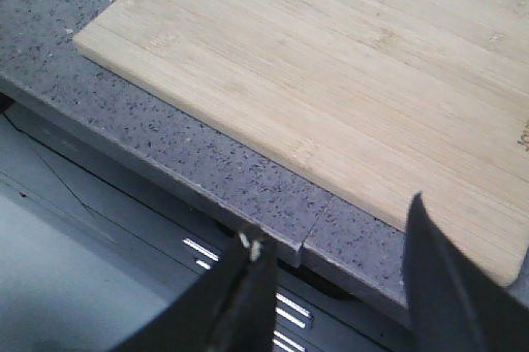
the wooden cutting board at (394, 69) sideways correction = Right 43 mm.
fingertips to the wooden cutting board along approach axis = 254 mm.
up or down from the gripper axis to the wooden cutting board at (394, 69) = Down.
